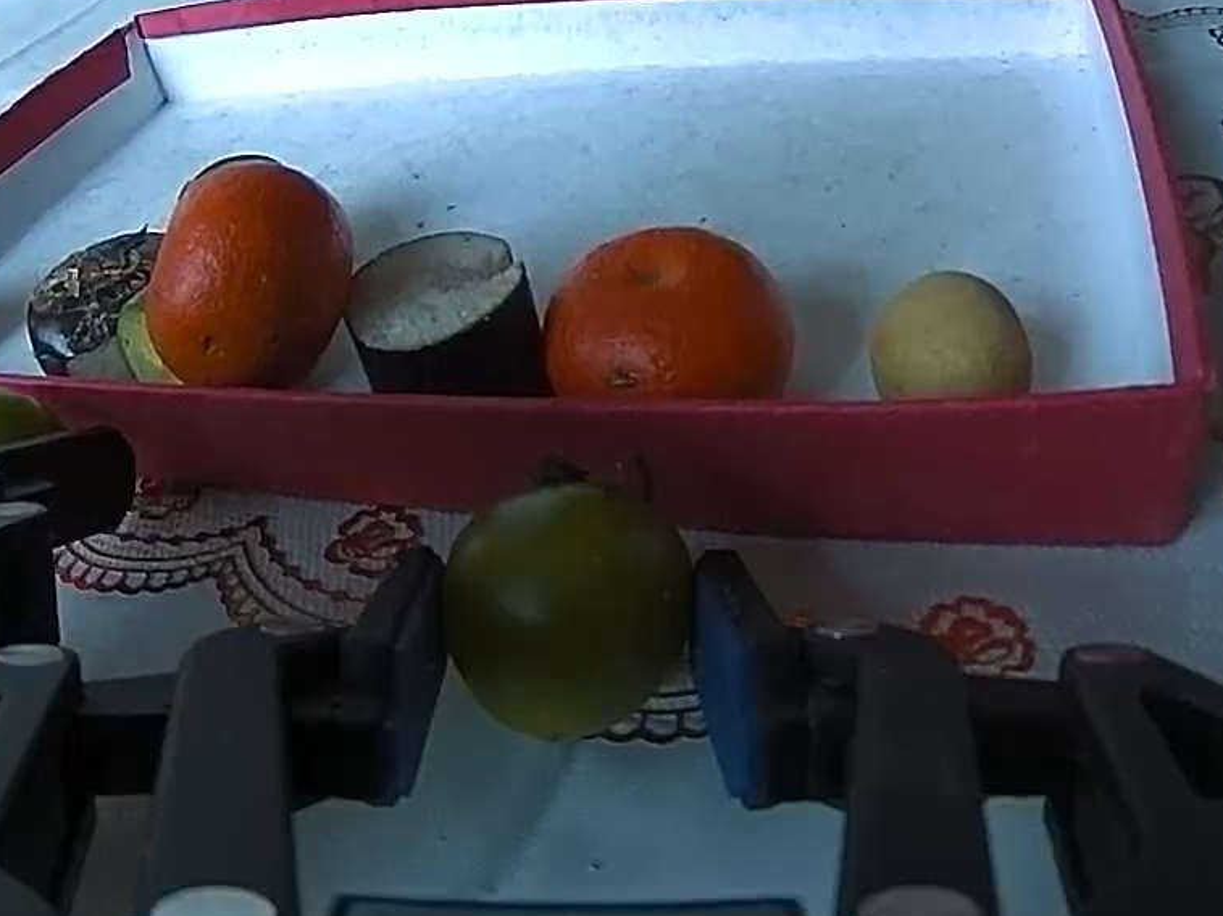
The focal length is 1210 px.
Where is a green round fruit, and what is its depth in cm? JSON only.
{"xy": [570, 581], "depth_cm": 13.1}
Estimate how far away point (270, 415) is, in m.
0.20
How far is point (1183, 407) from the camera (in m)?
0.15
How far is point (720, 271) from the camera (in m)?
0.20
